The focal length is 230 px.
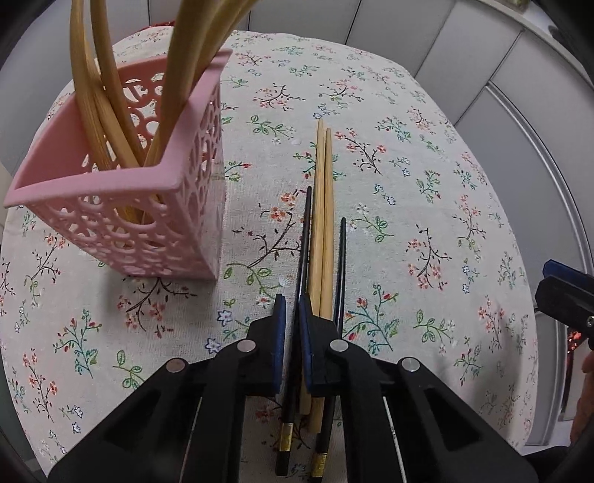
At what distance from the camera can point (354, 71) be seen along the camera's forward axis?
263mm

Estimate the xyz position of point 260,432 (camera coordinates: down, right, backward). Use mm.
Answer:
(105, -18, -96)

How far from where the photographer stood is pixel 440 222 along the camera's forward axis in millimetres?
177

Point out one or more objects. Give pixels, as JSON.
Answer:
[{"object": "pink holder", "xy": [123, 207]}]

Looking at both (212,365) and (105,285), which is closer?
(212,365)

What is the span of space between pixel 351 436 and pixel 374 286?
0.357ft

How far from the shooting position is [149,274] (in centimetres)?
11.4

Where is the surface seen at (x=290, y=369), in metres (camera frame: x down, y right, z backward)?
(0.068, -0.001, -0.114)

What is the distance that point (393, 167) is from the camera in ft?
0.628

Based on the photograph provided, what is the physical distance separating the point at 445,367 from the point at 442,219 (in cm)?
12.9

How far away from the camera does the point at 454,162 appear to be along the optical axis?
0.731 feet

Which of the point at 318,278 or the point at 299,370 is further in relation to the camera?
the point at 318,278

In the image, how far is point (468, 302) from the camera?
14.9 cm

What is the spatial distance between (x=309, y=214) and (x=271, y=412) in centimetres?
12.9

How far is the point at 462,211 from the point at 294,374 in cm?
21.9

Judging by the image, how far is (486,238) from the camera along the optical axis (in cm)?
18.2

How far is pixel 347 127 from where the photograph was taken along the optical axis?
0.202 meters

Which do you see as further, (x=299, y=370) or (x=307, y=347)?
(x=299, y=370)
